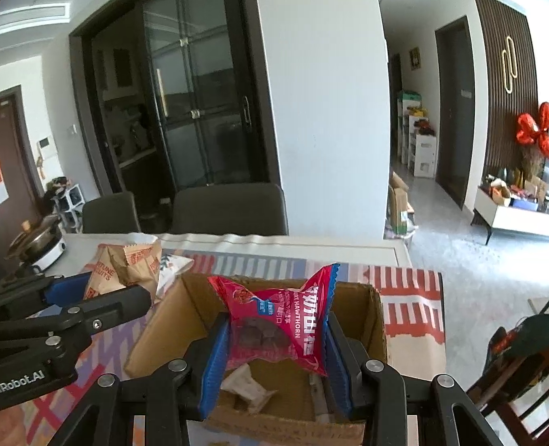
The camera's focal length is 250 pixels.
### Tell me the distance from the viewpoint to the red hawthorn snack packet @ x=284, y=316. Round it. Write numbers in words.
Ten centimetres

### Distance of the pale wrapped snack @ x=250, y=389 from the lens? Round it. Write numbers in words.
Twenty-seven centimetres

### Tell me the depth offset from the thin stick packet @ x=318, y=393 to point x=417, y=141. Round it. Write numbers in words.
Two hundred fifty-eight centimetres

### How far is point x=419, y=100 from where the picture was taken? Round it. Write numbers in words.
Three hundred six centimetres

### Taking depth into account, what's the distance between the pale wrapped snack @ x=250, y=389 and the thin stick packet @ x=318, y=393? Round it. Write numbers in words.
Nine centimetres

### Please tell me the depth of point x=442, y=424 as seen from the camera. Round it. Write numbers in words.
Four centimetres

